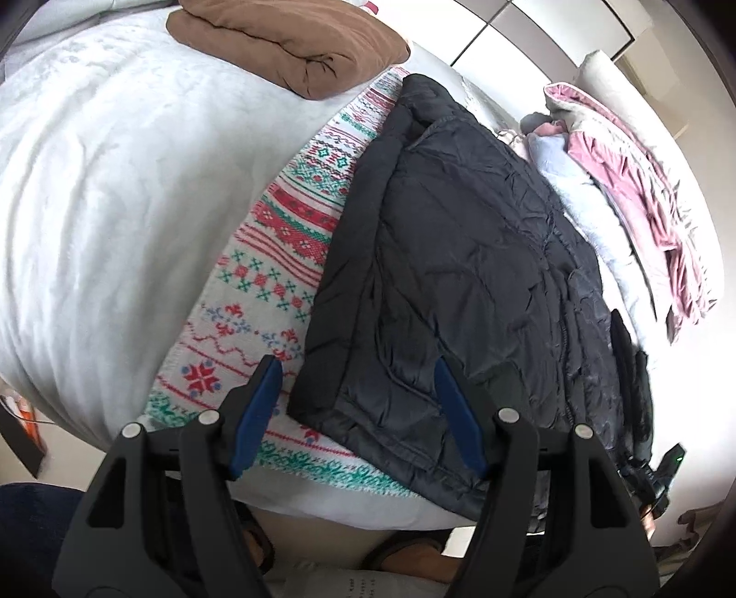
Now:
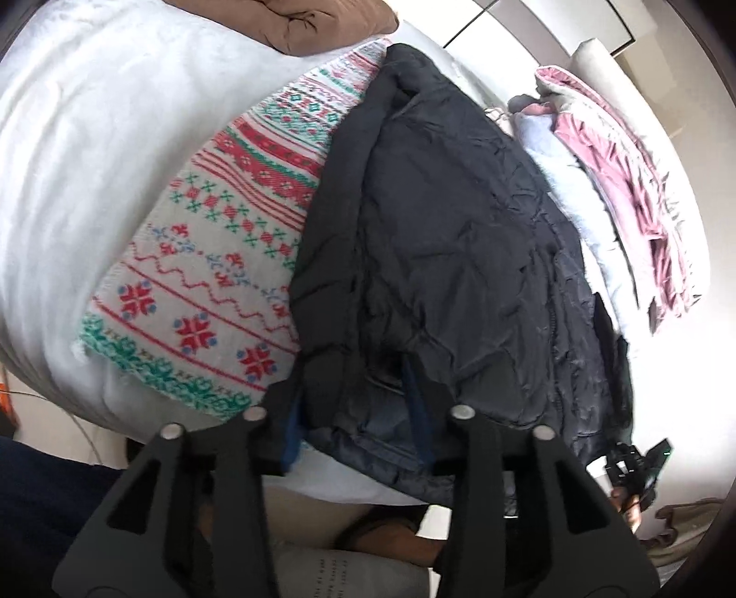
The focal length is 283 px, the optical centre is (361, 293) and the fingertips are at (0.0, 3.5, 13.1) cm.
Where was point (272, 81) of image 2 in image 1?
[298, 135]
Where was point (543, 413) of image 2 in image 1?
[553, 424]
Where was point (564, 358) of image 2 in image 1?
[577, 374]
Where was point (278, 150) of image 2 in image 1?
[314, 216]
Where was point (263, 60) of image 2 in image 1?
[286, 108]
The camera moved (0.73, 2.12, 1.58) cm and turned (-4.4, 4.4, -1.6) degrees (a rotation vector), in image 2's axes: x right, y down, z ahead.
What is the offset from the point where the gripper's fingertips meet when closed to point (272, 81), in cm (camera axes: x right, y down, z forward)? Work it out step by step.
Match in image 1: (298, 135)
Lens distortion: too large to triangulate
Depth by eye ~ 16.8 cm
Right of the camera ~ -6.9 cm
Down from the camera ~ -16.6 cm
From the fingertips = (right, down, depth) - fingertips = (-6.9, -16.6, 16.8) - (0.0, 3.5, 13.1) = (-6.9, -20.1, 3.7) cm
Is that point where the fingertips would close? no
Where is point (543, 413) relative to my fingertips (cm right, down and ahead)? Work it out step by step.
Match in image 1: (553, 424)
Lens distortion: too large to triangulate
Depth by eye ~ 18.4 cm
Right of the camera ~ 15.2 cm
Down from the camera ~ 10.0 cm
From the fingertips = (right, down, depth) - fingertips = (15.2, 10.0, 18.4) - (0.0, 3.5, 13.1) = (15.2, 6.5, 5.3) cm
Is that point where the fingertips would close? no
